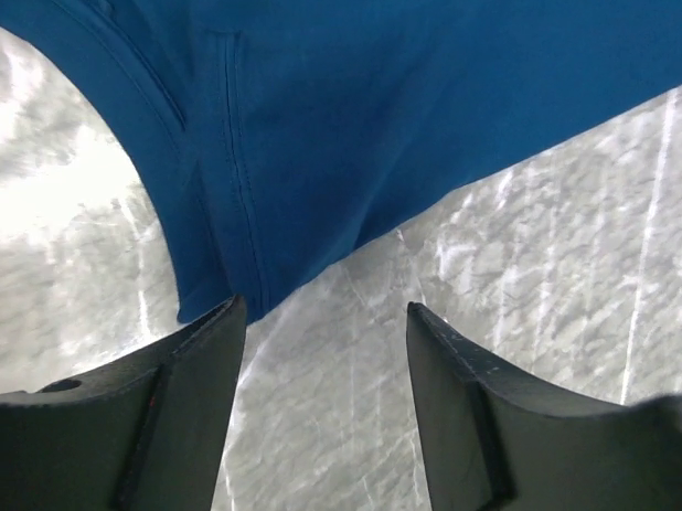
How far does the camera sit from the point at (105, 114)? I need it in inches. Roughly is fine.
7 inches from the camera.

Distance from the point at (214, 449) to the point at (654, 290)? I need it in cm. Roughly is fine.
~29 centimeters

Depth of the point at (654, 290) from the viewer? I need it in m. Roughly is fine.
I'd estimate 0.28 meters.

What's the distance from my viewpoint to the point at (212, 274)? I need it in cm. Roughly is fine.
19 centimeters, roughly.

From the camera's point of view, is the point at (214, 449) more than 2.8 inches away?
Yes

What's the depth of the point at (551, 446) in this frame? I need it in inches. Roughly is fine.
Around 2 inches.

